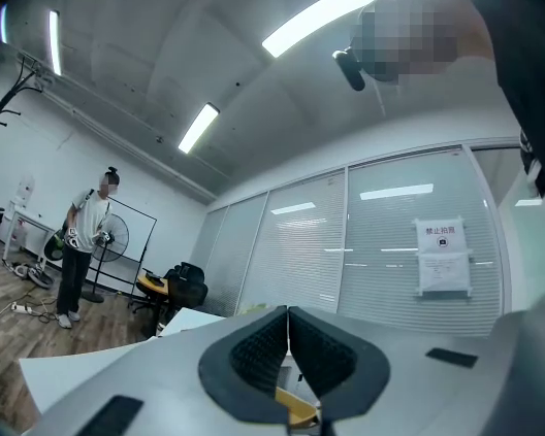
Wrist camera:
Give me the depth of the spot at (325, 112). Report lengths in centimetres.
222.1 cm
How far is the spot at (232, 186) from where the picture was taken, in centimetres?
358.3 cm
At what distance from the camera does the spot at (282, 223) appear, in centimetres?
190.3 cm
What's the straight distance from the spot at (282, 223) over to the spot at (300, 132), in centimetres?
179.3 cm
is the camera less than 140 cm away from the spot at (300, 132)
nope
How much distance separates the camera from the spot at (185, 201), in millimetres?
3931 mm
